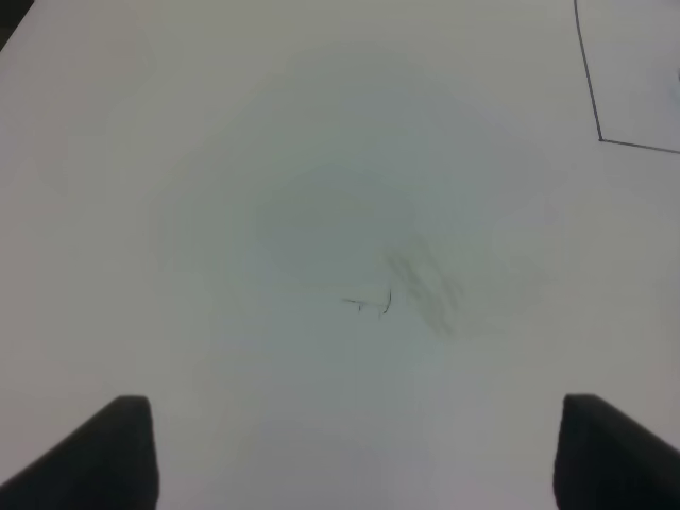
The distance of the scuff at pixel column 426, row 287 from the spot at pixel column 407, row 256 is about 2.6 cm.
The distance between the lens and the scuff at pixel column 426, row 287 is 40.8 cm.
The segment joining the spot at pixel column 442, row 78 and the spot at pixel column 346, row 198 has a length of 16.8 cm.
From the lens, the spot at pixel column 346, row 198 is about 44.9 cm away.
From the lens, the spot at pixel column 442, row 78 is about 54.8 cm away.
